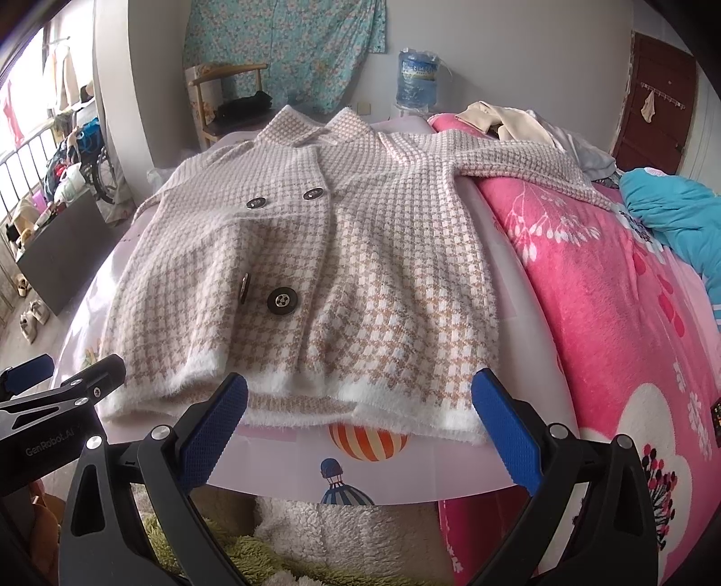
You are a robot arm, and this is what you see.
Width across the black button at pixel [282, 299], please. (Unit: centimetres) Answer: 3 centimetres.
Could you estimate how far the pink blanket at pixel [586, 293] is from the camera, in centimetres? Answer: 22 centimetres.
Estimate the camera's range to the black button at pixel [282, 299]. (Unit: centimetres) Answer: 23 centimetres.
